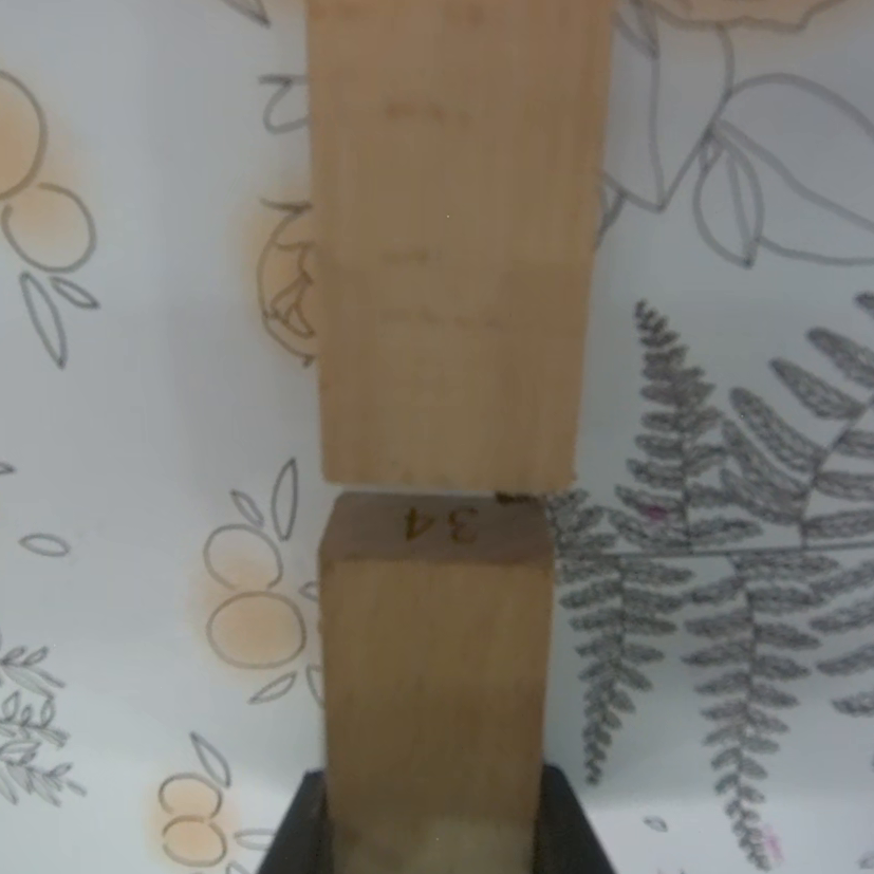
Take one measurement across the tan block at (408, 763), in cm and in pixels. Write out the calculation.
Actual size ≈ 2.4 cm
Edges: (327, 763), (541, 763)
Size in pixels = 541 − 327 = 214 px
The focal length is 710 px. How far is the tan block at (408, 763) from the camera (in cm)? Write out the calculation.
Distance = focal length × actual size / size in pixels = 710 × 2.4 / 214 = 8.0 cm
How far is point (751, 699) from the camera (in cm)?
9.2
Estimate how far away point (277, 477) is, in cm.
8.6
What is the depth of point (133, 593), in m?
0.09
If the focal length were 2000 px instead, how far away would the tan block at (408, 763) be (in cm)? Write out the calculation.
Distance = focal length × actual size / size in pixels = 2000 × 2.4 / 214 = 22.4 cm
